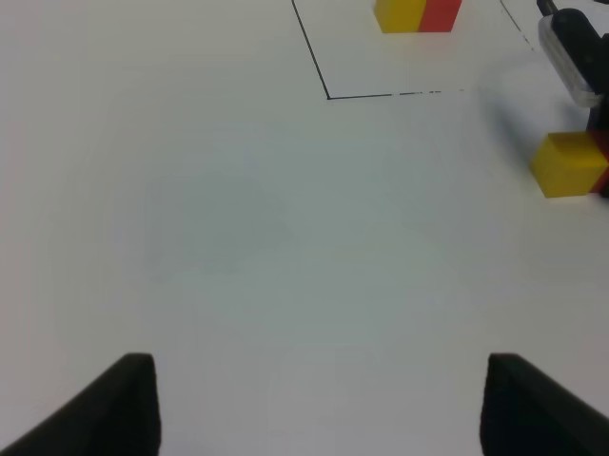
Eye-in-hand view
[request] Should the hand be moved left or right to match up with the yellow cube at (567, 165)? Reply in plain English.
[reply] Aligning the TCP with the yellow cube at (567, 165) requires a shift to the right.
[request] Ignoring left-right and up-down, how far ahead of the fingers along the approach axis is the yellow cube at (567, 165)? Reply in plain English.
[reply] For the fingertips to be even with the yellow cube at (567, 165), the arm must advance 329 mm.
